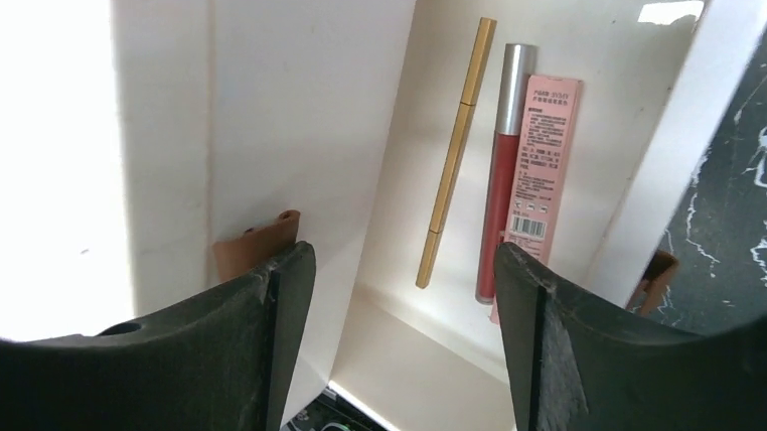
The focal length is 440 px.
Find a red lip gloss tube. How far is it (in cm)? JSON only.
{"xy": [519, 53], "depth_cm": 18.8}
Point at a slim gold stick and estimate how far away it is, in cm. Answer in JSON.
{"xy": [487, 23], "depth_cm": 19.9}
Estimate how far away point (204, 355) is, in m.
0.07
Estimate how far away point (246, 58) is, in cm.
10.1
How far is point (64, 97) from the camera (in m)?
0.09
